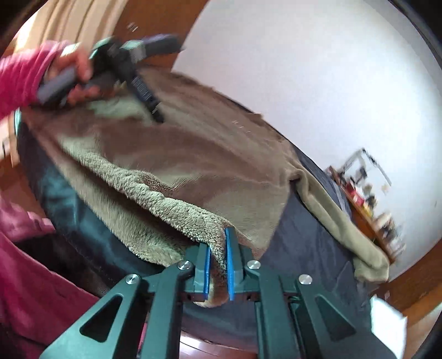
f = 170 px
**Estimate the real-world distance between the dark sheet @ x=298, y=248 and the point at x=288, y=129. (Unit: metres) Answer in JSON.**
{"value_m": 1.56}

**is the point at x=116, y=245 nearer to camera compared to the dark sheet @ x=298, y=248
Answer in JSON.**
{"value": true}

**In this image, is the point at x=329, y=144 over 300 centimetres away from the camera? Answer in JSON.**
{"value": false}

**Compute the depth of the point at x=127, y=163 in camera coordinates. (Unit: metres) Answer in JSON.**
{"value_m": 0.17}

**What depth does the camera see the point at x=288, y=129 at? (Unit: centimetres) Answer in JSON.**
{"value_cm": 151}

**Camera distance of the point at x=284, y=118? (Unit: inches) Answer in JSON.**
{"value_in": 58}

